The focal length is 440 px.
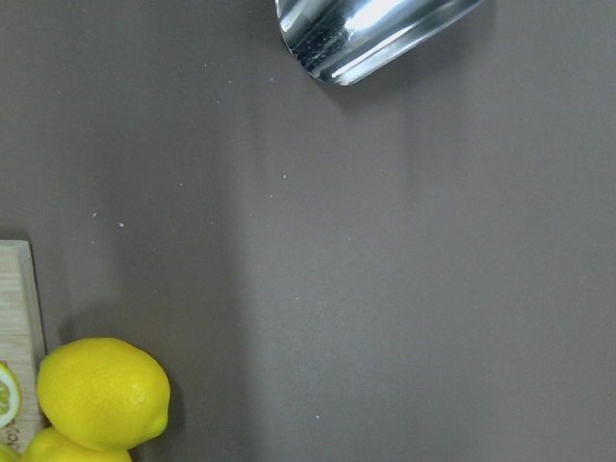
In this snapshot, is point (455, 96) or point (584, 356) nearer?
point (455, 96)

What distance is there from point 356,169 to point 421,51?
8.4 cm

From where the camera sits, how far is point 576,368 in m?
0.320

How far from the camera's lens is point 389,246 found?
0.308 m

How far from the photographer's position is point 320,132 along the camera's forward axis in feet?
0.966

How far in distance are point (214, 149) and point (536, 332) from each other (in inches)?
10.22

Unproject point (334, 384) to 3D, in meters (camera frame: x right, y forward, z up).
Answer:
(0.019, 0.330, -0.115)

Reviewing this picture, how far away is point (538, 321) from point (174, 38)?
0.313 metres

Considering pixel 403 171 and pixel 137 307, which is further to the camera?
pixel 137 307

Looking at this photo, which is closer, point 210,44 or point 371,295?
point 210,44

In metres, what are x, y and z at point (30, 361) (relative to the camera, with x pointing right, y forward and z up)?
(-0.199, 0.317, -0.094)

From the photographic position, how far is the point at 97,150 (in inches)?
11.94

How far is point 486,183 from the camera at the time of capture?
297mm

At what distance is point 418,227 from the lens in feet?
0.998

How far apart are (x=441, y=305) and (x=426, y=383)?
0.061 metres

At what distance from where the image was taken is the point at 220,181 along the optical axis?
0.996 feet

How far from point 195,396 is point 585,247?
0.298 meters

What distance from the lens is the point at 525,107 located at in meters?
0.286

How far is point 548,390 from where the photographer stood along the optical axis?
0.325 meters

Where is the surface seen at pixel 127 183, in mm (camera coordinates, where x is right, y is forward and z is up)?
(-125, 307, 32)

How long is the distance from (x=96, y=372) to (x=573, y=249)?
325 millimetres
